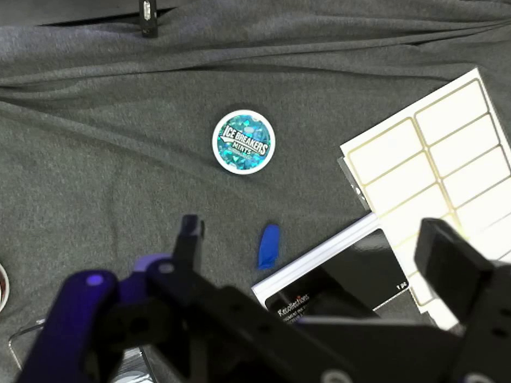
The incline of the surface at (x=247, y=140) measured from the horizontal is 0 deg.
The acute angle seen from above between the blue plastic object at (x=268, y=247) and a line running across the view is 83 deg.
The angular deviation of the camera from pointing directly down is 15 deg.
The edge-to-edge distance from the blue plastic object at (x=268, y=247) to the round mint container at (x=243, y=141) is 0.07 m.
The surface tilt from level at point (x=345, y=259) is 3 deg.
